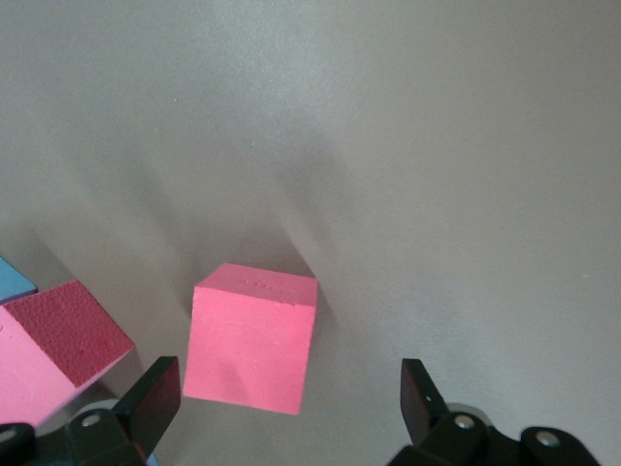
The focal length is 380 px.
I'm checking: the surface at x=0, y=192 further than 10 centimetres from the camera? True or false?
True.
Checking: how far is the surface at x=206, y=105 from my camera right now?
23.4 centimetres.
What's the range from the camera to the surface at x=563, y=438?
9.5 centimetres.
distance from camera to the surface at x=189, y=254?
24.7 centimetres.
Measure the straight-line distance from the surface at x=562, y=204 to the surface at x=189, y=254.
24.1 centimetres.
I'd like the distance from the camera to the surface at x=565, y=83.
22.6 centimetres.
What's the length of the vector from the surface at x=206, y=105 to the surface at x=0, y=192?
14.9 centimetres.
